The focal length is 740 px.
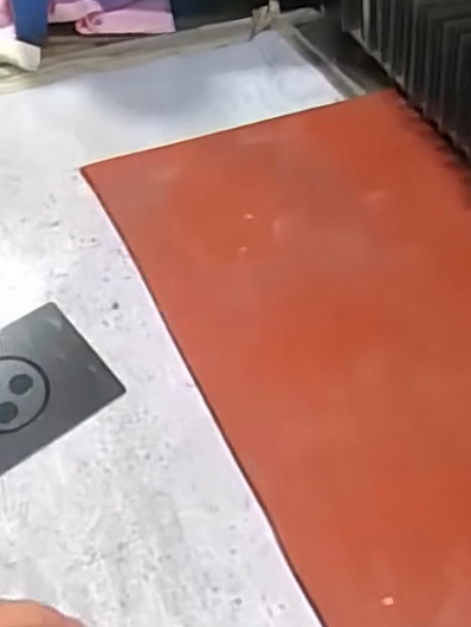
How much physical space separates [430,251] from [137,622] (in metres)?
0.23

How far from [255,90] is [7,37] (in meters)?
0.18

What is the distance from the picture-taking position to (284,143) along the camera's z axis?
44.9cm

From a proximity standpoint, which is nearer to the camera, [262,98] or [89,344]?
[89,344]

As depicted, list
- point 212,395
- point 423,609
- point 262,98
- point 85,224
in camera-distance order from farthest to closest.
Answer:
point 262,98
point 85,224
point 212,395
point 423,609

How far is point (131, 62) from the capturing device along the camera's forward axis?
498 millimetres

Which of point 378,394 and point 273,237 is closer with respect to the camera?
point 378,394

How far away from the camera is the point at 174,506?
1.014 feet

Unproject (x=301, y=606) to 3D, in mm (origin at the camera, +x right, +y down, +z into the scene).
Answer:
(23, 105, 295)

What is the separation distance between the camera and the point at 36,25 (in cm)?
50.7

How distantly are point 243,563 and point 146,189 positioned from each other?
0.20m

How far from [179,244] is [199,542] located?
0.496 feet

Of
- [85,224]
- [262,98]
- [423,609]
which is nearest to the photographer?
[423,609]

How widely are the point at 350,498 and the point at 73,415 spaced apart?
0.12 meters

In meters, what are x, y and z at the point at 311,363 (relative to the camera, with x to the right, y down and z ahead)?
(0.035, 0.022, 0.356)

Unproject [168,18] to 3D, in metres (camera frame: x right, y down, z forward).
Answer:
(-0.050, -0.223, 0.533)

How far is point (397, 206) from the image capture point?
0.42m

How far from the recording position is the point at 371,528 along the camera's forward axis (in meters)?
0.31

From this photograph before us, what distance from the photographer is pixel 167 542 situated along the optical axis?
0.30 metres

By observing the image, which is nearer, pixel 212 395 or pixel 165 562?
pixel 165 562

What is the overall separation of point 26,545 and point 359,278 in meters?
0.20

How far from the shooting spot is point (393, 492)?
1.053 feet

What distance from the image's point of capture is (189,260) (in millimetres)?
384
